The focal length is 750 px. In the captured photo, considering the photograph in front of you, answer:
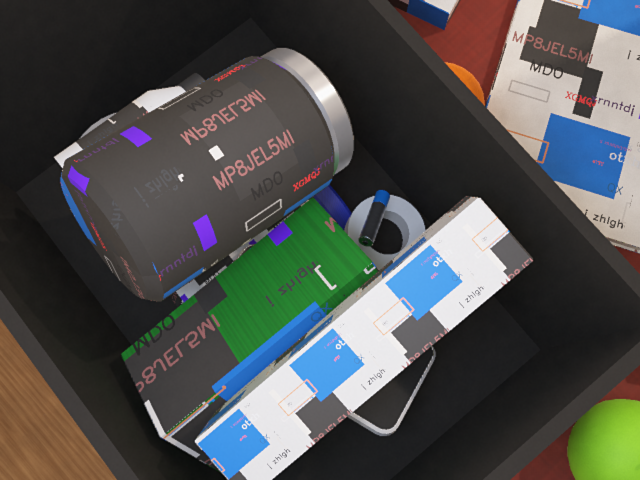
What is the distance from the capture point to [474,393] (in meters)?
0.57

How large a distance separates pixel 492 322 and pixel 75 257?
1.097ft

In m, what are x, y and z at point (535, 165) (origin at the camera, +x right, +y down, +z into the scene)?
(0.111, -0.038, 0.385)

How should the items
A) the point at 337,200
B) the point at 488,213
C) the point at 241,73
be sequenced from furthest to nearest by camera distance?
the point at 337,200 → the point at 241,73 → the point at 488,213

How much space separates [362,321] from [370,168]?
26.7 cm

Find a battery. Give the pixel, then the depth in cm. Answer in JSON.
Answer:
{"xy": [374, 218], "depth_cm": 50.8}

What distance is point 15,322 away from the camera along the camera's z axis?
1.221 ft

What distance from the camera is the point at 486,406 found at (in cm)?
53.3

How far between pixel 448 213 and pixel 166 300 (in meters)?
0.28

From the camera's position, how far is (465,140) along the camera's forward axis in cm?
42.3

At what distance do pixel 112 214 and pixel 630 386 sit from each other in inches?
16.74

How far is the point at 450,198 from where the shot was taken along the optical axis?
51.6 centimetres

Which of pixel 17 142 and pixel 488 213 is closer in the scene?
pixel 488 213

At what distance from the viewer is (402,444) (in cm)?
56.7

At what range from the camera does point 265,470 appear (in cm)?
37.4

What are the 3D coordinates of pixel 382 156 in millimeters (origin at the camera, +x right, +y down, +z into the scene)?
(49, -65, 588)

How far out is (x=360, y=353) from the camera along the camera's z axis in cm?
36.6

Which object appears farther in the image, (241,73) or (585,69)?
(585,69)
